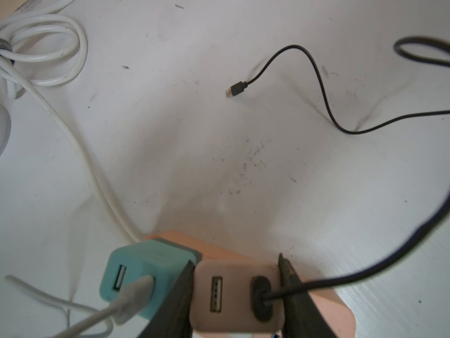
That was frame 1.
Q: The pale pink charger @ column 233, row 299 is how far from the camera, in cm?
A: 7.6 cm.
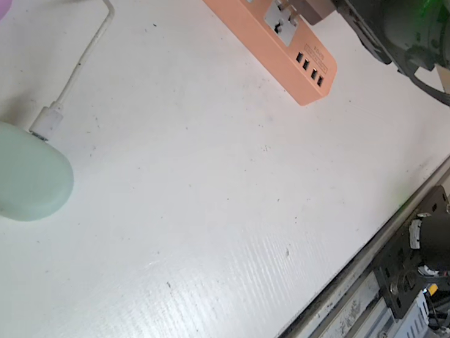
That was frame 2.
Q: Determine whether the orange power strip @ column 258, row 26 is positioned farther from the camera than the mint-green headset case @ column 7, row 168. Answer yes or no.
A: Yes.
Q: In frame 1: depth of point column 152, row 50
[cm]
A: 24.5 cm.
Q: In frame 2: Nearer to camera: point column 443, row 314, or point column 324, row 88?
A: Point column 324, row 88.
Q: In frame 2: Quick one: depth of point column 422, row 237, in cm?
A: 45.4 cm.
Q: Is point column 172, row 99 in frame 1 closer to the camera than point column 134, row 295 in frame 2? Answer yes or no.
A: Yes.
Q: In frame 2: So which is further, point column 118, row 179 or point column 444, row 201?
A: Point column 444, row 201.
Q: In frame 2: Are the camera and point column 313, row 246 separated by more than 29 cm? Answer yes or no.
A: Yes.
